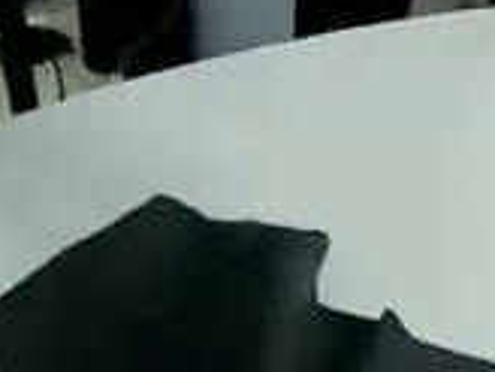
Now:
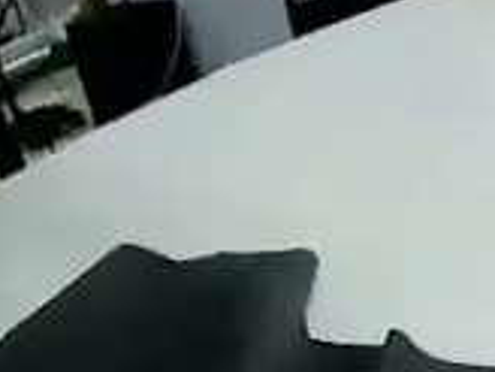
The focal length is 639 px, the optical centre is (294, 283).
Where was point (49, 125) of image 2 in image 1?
[44, 46]
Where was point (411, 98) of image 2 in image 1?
[418, 117]
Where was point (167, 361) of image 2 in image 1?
[204, 301]
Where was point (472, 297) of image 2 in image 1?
[448, 298]
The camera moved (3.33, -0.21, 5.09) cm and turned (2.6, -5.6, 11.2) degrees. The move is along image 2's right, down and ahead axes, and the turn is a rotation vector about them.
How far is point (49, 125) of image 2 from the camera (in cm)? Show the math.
Same point in image 1: (44, 46)
Lens distortion: too large to triangulate
Depth: about 297.6 cm
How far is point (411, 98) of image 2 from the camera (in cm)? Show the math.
Same point in image 1: (418, 117)
Lens distortion: too large to triangulate
Depth: about 36.8 cm
